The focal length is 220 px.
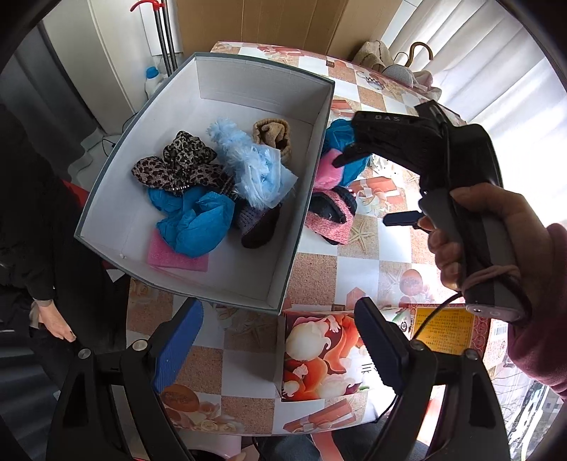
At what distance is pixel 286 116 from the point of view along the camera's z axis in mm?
308

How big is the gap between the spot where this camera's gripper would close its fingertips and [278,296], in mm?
42

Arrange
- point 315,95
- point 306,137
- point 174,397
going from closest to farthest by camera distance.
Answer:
point 174,397, point 315,95, point 306,137

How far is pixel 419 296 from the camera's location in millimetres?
283

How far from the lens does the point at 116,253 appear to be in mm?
198

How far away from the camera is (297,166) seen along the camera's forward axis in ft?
0.956

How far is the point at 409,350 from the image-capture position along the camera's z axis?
0.218 ft

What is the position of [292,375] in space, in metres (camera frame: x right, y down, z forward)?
(0.013, 0.124, 0.175)

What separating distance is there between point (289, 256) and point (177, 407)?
0.792 feet

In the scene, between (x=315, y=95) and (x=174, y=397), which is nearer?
(x=174, y=397)

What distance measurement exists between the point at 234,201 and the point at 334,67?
0.414 metres

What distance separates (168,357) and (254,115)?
1.104ft

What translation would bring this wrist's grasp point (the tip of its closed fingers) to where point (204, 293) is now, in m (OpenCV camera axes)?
(-0.061, 0.008, 0.039)

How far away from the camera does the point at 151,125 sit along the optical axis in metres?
0.205

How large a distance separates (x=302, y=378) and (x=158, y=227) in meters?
0.210

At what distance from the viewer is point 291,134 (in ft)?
0.991

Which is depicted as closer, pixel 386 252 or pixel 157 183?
pixel 157 183

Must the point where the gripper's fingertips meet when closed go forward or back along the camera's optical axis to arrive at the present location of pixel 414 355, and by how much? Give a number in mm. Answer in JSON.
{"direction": "back", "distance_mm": 68}

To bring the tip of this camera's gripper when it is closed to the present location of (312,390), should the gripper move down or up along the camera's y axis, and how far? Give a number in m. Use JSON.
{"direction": "down", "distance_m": 0.108}

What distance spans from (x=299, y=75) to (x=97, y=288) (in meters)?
0.521

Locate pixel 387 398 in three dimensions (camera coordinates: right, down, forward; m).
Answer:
(0.163, 0.234, 0.234)

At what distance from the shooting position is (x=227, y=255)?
0.251 m

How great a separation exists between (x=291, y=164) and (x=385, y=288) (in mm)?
219

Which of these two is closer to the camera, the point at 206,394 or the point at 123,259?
the point at 123,259

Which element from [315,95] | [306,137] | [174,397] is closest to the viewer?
[174,397]

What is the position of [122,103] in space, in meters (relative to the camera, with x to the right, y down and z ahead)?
(-0.687, -0.611, 0.630)

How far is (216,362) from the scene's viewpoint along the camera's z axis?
0.735ft
